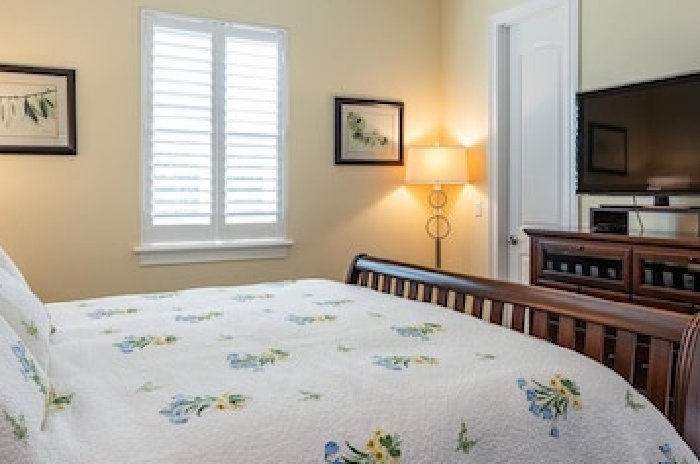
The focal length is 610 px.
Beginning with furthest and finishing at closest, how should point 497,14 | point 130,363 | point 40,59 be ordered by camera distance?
1. point 497,14
2. point 40,59
3. point 130,363

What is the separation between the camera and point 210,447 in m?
1.12

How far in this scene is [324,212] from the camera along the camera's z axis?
416cm

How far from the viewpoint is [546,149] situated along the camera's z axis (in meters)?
3.84

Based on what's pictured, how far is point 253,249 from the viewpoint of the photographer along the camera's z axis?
12.9ft

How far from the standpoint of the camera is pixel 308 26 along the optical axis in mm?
4022

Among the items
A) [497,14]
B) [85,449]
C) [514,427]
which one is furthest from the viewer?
[497,14]

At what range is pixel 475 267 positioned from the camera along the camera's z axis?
4.38 meters

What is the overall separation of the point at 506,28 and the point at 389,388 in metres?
3.33

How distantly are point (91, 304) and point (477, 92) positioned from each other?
293 cm

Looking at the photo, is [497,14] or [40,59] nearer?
[40,59]

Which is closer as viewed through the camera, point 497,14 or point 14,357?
point 14,357

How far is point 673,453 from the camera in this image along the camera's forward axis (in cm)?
148

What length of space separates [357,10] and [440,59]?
777 mm

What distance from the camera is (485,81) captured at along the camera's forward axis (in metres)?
4.18

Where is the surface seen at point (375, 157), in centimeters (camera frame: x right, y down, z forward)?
(18, -53, 433)

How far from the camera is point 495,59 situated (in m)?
4.08

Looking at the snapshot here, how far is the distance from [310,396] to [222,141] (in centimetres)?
271

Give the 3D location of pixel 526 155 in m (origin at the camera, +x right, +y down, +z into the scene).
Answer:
(1.17, -0.51, 4.00)

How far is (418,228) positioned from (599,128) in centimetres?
172

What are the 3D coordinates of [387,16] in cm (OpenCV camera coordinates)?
(27, -156, 433)

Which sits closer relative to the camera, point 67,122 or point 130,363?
point 130,363

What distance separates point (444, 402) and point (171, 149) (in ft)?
9.12
